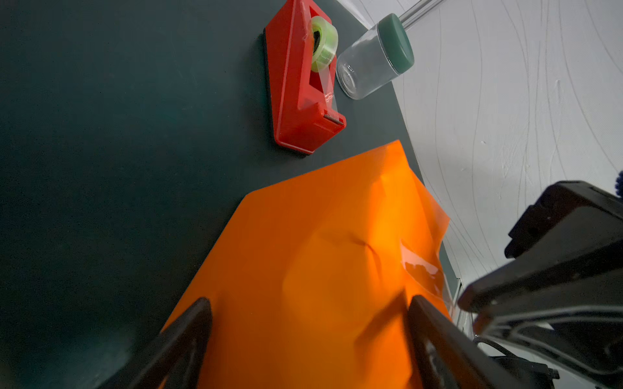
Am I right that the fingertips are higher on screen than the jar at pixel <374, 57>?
no
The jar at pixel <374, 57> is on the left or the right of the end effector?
right
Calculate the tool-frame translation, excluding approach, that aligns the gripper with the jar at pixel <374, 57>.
10.8 cm right, 10.6 cm up
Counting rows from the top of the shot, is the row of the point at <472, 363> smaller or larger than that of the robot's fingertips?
larger
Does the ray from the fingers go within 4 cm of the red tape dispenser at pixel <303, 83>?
no
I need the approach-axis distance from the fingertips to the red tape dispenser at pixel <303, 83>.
around 18.1 cm
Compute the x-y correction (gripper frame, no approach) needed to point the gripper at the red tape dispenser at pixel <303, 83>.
0.2 cm left, 7.7 cm up
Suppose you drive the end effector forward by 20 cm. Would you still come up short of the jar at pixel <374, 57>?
yes
